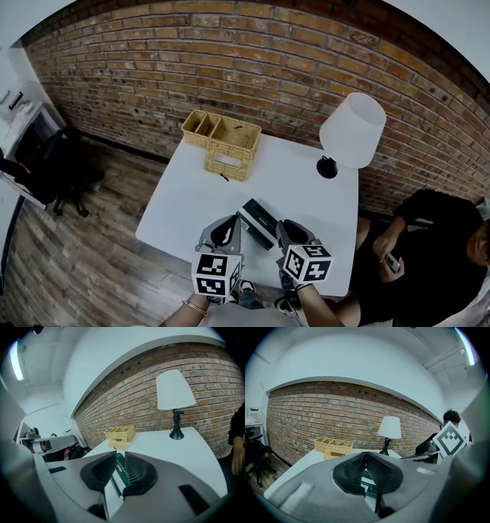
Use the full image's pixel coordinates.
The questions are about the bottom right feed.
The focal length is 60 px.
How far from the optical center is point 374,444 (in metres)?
0.691

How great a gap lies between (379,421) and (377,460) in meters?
0.633

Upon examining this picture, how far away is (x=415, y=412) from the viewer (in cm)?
81.5

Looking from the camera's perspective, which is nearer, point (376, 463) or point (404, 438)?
point (376, 463)

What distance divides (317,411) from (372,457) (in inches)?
29.78

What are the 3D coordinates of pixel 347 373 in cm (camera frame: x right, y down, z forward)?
(-18.1, -49.7, 44.3)

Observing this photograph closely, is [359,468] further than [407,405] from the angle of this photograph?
No

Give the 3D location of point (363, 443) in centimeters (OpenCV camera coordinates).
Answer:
(-2.9, 23.0, 66.4)

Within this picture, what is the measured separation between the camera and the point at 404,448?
80.7 centimetres

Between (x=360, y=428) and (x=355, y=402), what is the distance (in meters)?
0.291

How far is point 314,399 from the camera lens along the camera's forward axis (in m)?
0.518

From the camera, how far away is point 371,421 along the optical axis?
66.7cm

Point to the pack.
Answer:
(368, 483)

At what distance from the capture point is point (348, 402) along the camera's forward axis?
603 millimetres

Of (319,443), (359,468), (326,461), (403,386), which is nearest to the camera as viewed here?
(326,461)

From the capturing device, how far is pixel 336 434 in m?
0.597

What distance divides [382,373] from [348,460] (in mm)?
785

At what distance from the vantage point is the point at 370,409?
656mm
